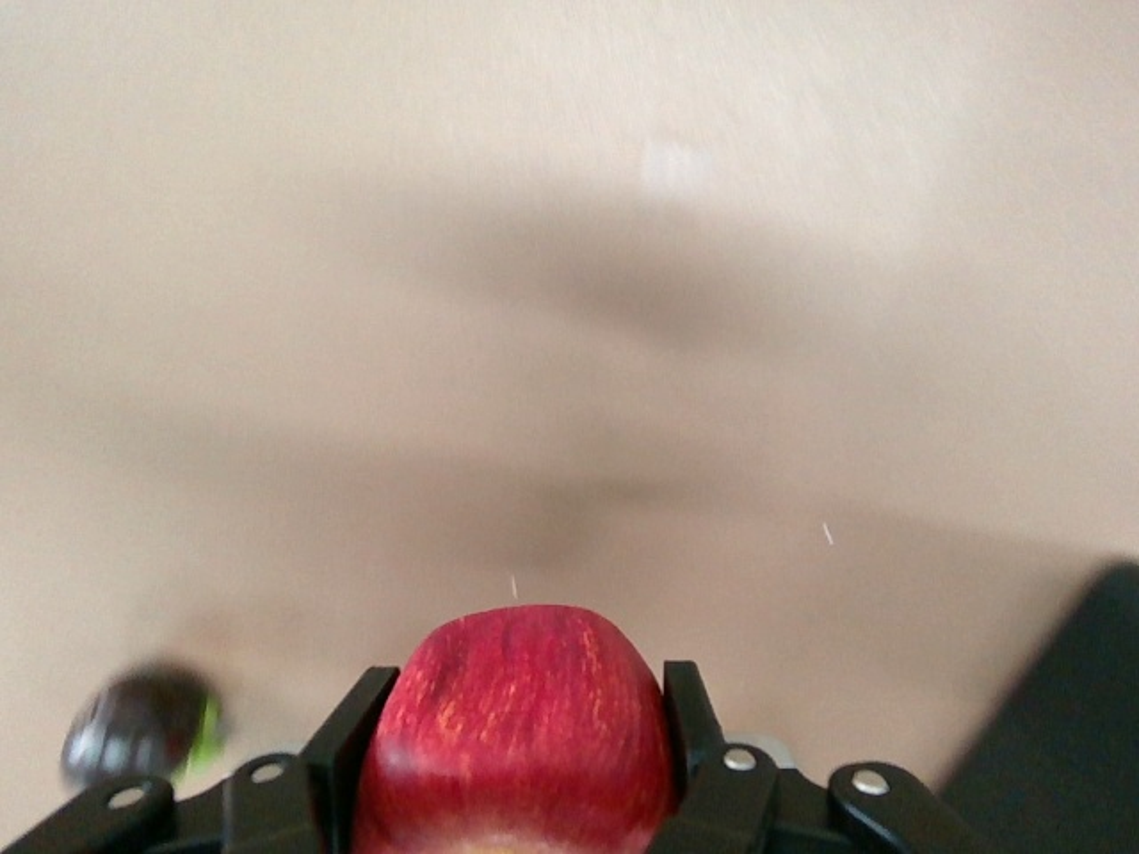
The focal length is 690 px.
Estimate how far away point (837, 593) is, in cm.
31.4
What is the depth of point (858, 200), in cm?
25.1
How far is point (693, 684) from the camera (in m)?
0.144
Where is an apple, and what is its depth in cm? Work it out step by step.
Pixel: (516, 726)
Edges: (376, 729), (666, 729)
Size in the image = 666 − 376 = 290 px
Actual size ≈ 5.5 cm
Depth = focal length × actual size / size in the image = 690 × 5.5 / 290 = 13.1 cm
